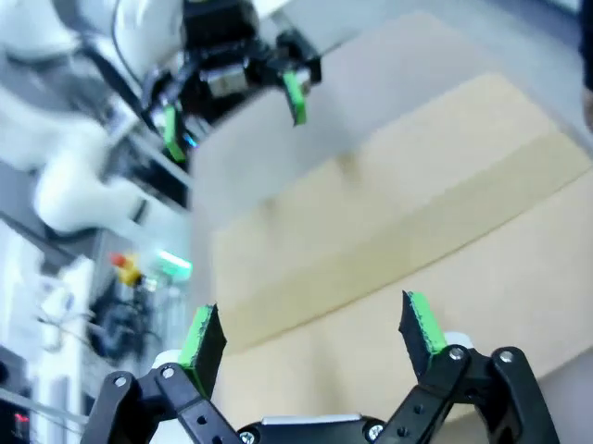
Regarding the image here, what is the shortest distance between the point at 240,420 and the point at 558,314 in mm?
244

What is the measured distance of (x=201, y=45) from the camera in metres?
0.26

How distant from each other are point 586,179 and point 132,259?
0.92 m

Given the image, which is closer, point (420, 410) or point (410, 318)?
point (420, 410)

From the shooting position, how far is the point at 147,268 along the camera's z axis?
2.360 feet

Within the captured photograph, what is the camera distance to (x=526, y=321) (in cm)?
16.5

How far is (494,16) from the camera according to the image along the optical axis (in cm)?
160.0

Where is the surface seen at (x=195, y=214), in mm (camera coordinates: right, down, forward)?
(-186, -27, 598)

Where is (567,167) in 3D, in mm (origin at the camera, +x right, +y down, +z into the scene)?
(199, -45, 189)

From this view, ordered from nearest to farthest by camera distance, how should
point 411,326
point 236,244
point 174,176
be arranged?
1. point 411,326
2. point 236,244
3. point 174,176

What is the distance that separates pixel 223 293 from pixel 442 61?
47.4 cm

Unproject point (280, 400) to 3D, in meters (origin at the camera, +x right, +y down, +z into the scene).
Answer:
(-0.013, 0.129, 0.231)

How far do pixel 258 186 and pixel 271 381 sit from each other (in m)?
0.35

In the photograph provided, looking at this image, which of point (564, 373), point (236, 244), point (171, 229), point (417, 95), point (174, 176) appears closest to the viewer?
point (564, 373)

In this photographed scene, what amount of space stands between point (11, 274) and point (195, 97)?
929 millimetres

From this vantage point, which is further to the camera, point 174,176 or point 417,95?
point 174,176

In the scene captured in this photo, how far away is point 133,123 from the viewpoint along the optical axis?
138.2 cm

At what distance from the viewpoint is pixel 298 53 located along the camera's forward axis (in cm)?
25.6

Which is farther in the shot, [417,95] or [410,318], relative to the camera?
[417,95]

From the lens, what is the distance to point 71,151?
517mm

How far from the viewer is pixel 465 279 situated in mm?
203

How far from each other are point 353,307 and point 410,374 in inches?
2.59

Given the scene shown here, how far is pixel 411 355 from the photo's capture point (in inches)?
4.79
